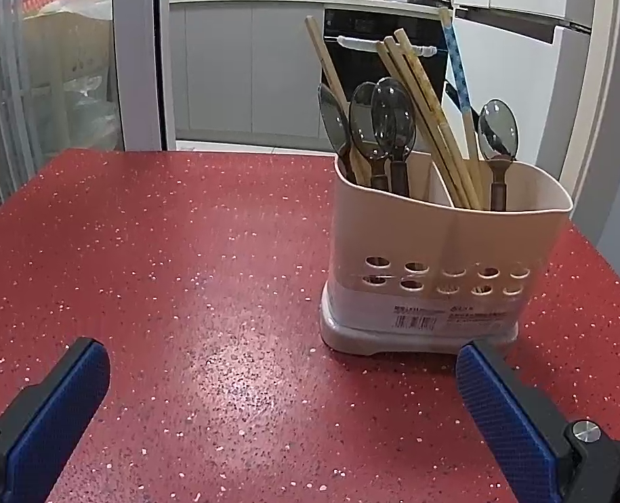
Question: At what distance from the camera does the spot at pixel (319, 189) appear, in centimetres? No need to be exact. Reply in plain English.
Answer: The spot at pixel (319, 189) is at a depth of 52cm.

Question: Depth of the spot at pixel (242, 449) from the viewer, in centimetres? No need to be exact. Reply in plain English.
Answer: The spot at pixel (242, 449) is at a depth of 23cm.

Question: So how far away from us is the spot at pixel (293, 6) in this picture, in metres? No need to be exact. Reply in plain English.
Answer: The z-distance from the camera to the spot at pixel (293, 6) is 1.67m.

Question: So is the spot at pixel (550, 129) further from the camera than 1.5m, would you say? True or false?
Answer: False

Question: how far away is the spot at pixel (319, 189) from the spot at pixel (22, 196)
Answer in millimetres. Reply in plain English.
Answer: A straight line from the spot at pixel (22, 196) to the spot at pixel (319, 189) would be 401mm long.

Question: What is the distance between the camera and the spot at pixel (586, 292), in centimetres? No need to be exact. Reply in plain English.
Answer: The estimated depth of the spot at pixel (586, 292) from the camera is 36cm.

